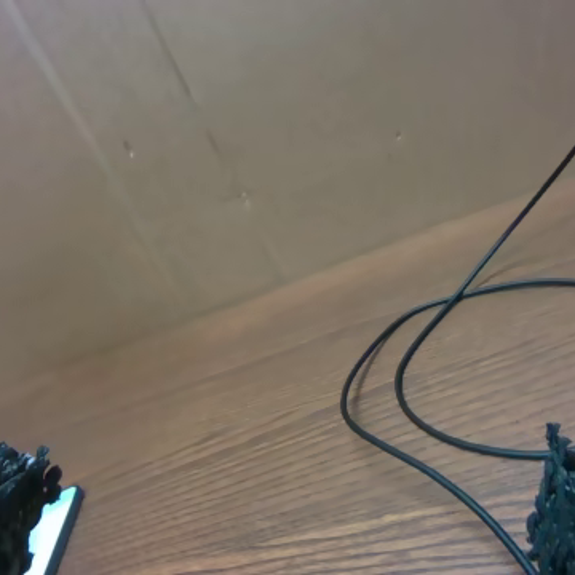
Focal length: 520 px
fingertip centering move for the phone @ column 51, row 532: Left: 19.7 centimeters and down: 28.4 centimeters
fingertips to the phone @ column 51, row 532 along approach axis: 22.2 centimeters
